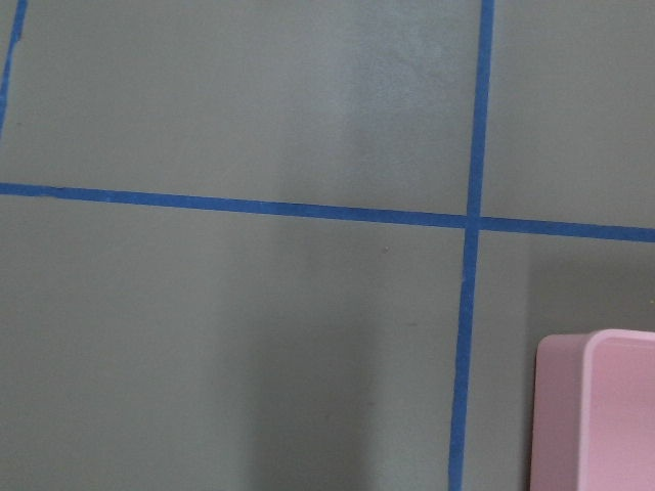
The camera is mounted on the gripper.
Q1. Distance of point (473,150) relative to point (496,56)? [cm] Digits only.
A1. 7.7

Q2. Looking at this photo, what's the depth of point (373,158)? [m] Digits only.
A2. 0.365

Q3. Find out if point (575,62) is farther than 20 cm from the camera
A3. Yes.

